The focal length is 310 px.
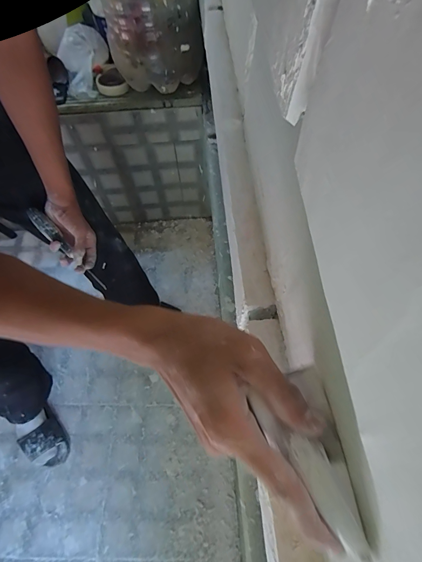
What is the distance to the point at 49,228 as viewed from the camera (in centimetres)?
57.4

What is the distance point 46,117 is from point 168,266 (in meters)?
0.821

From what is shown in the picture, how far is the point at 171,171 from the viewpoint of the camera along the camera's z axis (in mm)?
1099

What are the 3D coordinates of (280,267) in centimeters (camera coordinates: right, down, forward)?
(6.5, -1.3, 29.1)

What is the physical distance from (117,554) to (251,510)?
26.23 inches

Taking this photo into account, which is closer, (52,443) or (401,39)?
(401,39)

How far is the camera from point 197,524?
0.900 meters

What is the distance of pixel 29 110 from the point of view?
46.2 centimetres

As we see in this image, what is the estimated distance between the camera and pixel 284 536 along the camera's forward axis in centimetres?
23.8

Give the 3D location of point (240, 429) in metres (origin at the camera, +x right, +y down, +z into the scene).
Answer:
(0.017, 0.083, 0.175)

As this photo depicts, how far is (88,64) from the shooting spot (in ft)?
2.728

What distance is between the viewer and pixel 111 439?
1.005 metres

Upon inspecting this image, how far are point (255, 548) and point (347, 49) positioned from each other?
0.576 meters

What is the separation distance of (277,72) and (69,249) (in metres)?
0.544

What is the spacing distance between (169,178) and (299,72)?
1.069 meters

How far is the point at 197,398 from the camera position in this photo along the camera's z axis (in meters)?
0.192

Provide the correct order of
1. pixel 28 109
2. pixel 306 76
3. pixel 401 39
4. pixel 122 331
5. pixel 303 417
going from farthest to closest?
pixel 28 109 > pixel 122 331 > pixel 303 417 > pixel 306 76 > pixel 401 39

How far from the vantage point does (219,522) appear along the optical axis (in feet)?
2.947

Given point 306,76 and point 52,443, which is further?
point 52,443

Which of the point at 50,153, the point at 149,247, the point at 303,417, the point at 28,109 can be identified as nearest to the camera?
the point at 303,417

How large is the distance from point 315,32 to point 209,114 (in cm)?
82.8

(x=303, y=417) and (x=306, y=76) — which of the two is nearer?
(x=306, y=76)

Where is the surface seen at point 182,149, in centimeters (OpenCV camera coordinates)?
(-9.3, -42.9, 102.0)
